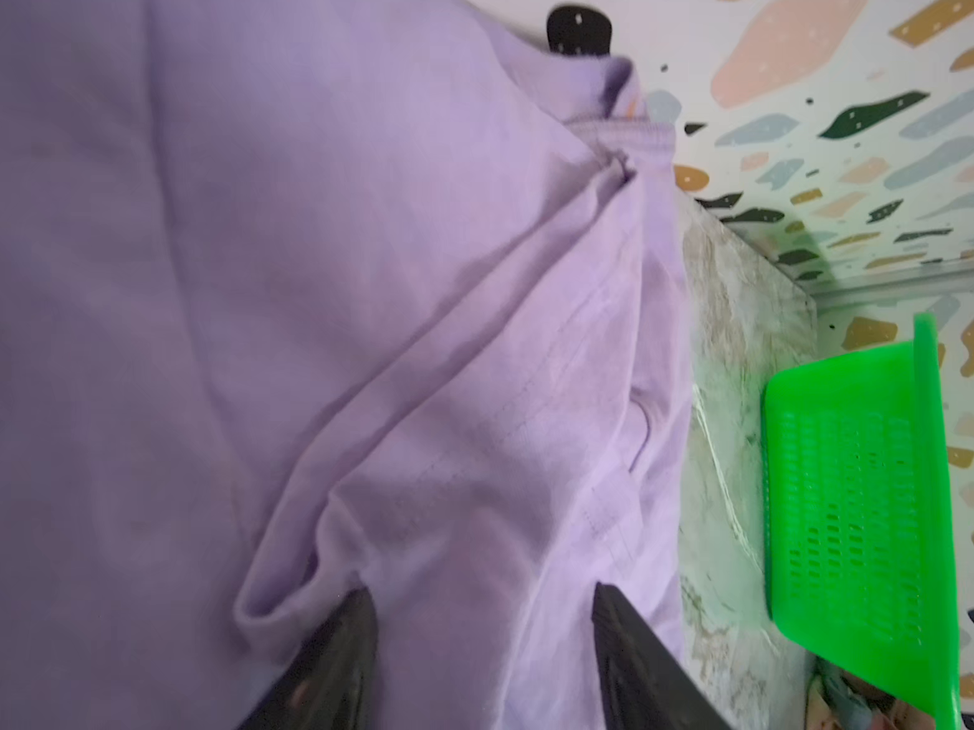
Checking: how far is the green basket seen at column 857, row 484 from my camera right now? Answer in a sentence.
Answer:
The range from the camera to the green basket is 275 mm.
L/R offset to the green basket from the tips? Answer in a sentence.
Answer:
The sideways correction needed to align the end effector with the green basket is 250 mm to the right.
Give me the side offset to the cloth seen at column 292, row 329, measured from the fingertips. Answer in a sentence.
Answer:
Measured left/right from the fingertips, the cloth sits 40 mm to the left.
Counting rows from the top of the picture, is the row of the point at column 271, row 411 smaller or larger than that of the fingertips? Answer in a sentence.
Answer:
The row number is smaller for the point at column 271, row 411.
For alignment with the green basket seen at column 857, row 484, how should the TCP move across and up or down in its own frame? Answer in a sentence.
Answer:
The sideways and vertical offset from the gripper's axis to the green basket seen at column 857, row 484 is 250 mm to the right and 96 mm down.
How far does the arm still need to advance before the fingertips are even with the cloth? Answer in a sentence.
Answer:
The axial distance from the jaws to the cloth is 25 mm.
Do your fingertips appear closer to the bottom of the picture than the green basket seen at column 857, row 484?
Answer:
Yes.
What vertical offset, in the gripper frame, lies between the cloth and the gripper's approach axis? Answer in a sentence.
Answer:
The vertical component of the cloth's offset from the gripper axis, in the wrist image, is 55 mm up.
